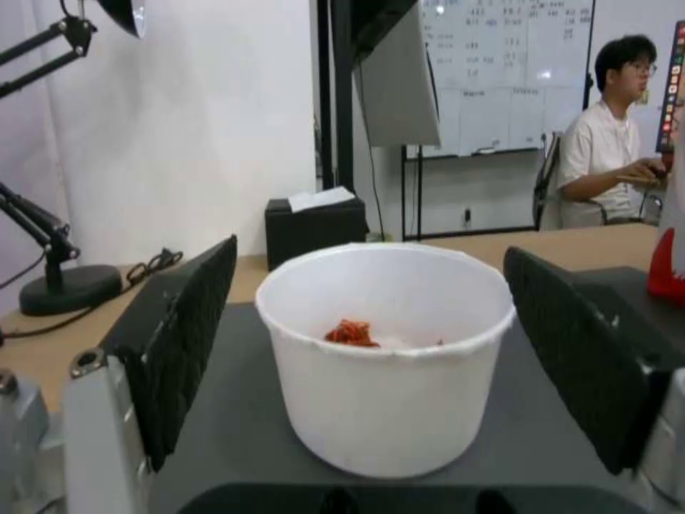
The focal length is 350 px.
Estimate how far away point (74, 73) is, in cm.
66.7
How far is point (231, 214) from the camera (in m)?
0.76
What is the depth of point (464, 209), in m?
3.15
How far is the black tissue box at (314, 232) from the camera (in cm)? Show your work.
Actual size ≈ 19.2 cm
Edge pixels: (266, 235), (366, 229)
Size in the image = sqrt((366 - 266)^2 + (235 - 229)^2) = 100 px
Depth = focal length * actual size / size in the image = 350 * 19.2 / 100 = 67.2 cm
